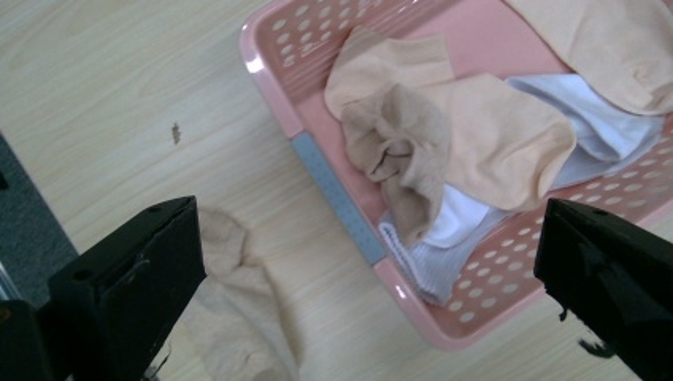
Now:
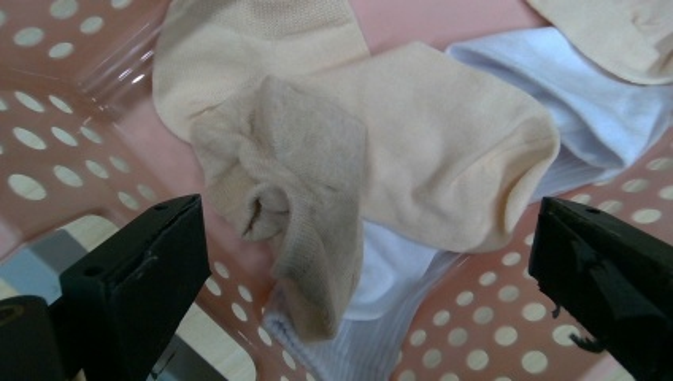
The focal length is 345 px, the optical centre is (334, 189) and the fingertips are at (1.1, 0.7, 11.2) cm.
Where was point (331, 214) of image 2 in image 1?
[432, 159]
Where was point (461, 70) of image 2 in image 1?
[514, 91]
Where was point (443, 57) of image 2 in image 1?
[503, 84]
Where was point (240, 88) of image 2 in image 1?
[375, 91]
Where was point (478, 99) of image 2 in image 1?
[524, 109]
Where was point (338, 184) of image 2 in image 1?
[438, 143]
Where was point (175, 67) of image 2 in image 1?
[341, 75]
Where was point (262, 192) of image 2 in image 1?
[392, 143]
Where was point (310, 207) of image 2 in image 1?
[421, 153]
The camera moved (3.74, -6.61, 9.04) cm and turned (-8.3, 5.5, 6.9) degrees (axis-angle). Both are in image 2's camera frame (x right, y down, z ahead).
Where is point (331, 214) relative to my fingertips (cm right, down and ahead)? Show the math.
In image 1: (432, 159)
Lens distortion: small
With the camera's turn undone = (432, 159) rotated by (8.3, -5.5, -6.9) degrees = (392, 99)
Disparity in y = 99 - 214 = -115 px
Pixels from centre = 99 - 189 = -90 px
Depth = (focal length * move down - pixels from centre * move ahead) / disparity = (345 * (-6.61) - (-90) * 9.04) / (-115) = (-2280.45 - (-813.6)) / (-115) = -1466.85 / (-115) = 12.8 cm
Right of the camera = (x - centre x) * depth / focal length = (331 - 334) * 12.8 / 345 = -0.1 cm
Down from the camera = (y - centre y) * depth / focal length = (214 - 189) * 12.8 / 345 = 0.9 cm
Offset = (right, down, depth) - fingertips = (-0.1, 0.9, 12.8) - (1.1, 0.7, 11.2) = (-1.2, 0.2, 1.6) cm
Between the fingers? maybe
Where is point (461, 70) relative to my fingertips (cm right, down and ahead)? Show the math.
In image 1: (514, 91)
Lens distortion: small
With the camera's turn undone = (514, 91) rotated by (8.3, -5.5, -6.9) degrees = (467, 20)
Disparity in y = 20 - 70 = -50 px
Pixels from centre = 20 - 189 = -169 px
Depth = (focal length * move down - pixels from centre * move ahead) / disparity = (345 * (-6.61) - (-169) * 9.04) / (-50) = (-2280.45 - (-1527.76)) / (-50) = -752.69 / (-50) = 15.1 cm
Right of the camera = (x - centre x) * depth / focal length = (461 - 334) * 15.1 / 345 = 5.6 cm
Down from the camera = (y - centre y) * depth / focal length = (70 - 189) * 15.1 / 345 = -5.2 cm
Offset = (right, down, depth) - fingertips = (5.6, -5.2, 15.1) - (1.1, 0.7, 11.2) = (4.5, -5.9, 3.9) cm
Between the fingers? no
